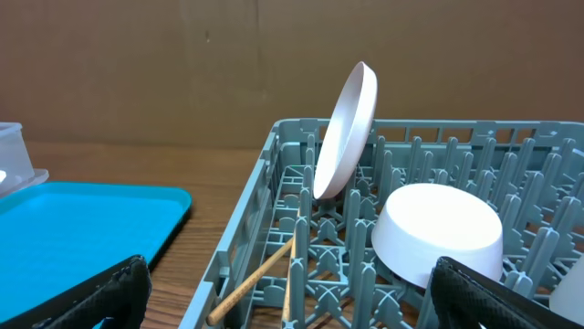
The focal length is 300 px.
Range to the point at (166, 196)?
It's roughly 46.4 centimeters from the lens.
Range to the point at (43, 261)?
It's roughly 35.2 centimeters from the lens.
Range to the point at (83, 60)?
It's roughly 61.8 centimeters from the lens.
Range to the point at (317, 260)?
It's roughly 31.9 centimeters from the lens.
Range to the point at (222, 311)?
It's roughly 19.2 centimeters from the lens.
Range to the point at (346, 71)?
It's roughly 55.2 centimeters from the lens.
